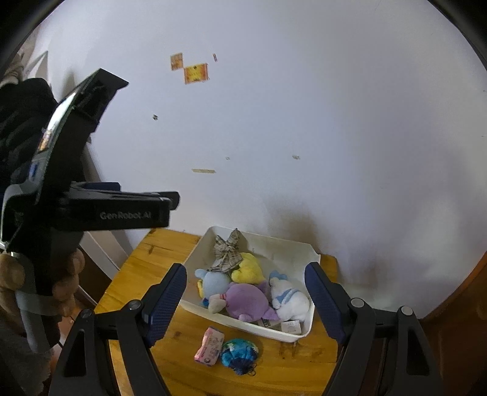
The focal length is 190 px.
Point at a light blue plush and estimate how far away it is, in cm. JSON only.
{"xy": [215, 282], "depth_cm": 39.7}
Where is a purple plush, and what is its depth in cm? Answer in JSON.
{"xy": [246, 301], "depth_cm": 34.7}
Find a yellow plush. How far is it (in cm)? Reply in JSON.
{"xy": [249, 273], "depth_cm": 40.0}
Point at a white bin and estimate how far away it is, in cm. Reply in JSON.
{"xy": [285, 256], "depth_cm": 49.2}
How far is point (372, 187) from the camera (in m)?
0.37
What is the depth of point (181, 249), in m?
0.56
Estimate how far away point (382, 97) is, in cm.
25.2
